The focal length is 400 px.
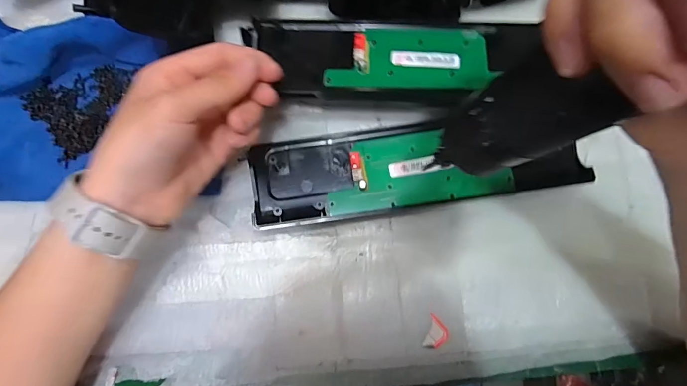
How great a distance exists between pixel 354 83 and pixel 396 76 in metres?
0.030

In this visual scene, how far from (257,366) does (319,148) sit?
166 millimetres

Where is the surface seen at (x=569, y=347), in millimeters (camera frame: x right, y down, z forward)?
(161, 111, 284)

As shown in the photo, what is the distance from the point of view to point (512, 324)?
286 millimetres

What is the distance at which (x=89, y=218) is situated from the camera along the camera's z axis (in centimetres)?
20.4

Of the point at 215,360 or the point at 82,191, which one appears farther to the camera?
the point at 215,360

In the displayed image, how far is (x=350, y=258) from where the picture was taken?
29.5 centimetres

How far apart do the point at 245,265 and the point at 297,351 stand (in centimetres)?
7.2

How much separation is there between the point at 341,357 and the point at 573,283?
7.08 inches

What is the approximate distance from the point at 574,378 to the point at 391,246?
2.580 feet

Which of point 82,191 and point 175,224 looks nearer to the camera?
point 82,191

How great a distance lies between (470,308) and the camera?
290 mm

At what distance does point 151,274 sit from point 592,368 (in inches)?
12.77

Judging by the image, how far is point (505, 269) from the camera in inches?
11.54

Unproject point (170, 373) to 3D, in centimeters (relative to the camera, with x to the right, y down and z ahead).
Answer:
(-12.4, 12.9, 28.4)

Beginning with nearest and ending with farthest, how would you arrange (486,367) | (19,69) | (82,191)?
(82,191)
(486,367)
(19,69)

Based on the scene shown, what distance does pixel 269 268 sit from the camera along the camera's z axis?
29.1cm

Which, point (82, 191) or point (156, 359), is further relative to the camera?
point (156, 359)

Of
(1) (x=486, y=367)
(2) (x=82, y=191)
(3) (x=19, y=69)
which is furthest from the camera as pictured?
(3) (x=19, y=69)

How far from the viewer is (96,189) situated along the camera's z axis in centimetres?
20.8

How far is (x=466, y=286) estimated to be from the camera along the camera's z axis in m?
0.291

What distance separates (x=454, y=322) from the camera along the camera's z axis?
28.8 centimetres

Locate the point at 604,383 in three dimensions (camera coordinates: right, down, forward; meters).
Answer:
(0.567, 0.415, 0.861)
